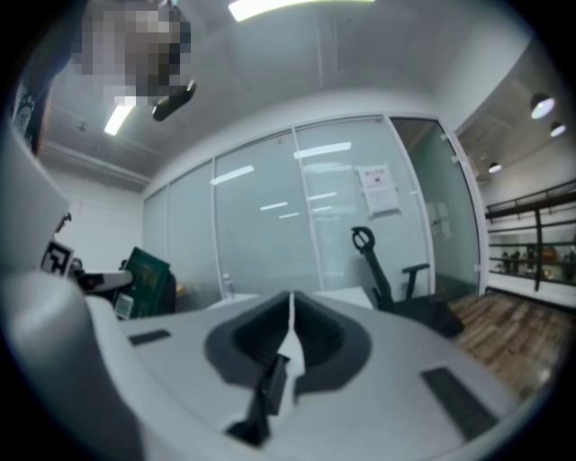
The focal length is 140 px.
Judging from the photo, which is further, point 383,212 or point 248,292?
point 248,292

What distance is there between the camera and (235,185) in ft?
4.748

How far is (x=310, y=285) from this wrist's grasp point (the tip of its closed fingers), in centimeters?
117.0

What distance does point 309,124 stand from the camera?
4.272 ft

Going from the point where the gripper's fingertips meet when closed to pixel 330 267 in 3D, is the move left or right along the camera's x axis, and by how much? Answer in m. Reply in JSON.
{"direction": "right", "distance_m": 0.348}

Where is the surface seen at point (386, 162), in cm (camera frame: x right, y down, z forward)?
(93.4, -64.3, 110.5)

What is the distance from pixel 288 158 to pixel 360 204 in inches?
33.60

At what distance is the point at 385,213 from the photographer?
1078mm

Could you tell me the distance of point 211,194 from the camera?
60.07 inches

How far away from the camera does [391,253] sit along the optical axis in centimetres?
103.7

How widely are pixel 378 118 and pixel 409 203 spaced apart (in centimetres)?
104.4

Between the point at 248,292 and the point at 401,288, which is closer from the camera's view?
the point at 401,288

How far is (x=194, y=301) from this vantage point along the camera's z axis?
1462mm

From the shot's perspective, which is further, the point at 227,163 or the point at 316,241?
the point at 227,163

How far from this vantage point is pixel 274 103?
1.466m

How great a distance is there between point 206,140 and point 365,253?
2502mm

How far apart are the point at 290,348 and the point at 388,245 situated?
3.682 feet

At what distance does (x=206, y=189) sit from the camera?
5.102ft

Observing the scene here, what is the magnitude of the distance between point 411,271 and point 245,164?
1.958 meters

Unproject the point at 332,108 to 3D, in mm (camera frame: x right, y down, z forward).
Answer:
(487, -1432, 1282)

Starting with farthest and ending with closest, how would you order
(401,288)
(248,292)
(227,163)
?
1. (227,163)
2. (248,292)
3. (401,288)

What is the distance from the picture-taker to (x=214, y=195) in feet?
4.941

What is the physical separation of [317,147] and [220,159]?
1.246 metres

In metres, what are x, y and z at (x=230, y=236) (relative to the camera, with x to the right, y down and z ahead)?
(-0.664, 0.096, 1.395)

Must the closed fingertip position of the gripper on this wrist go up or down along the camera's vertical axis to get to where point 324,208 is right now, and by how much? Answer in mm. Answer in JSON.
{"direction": "up", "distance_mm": 226}

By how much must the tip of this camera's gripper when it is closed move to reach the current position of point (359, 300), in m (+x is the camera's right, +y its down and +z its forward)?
(0.367, 0.336, 0.523)

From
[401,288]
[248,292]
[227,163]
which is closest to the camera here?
[401,288]
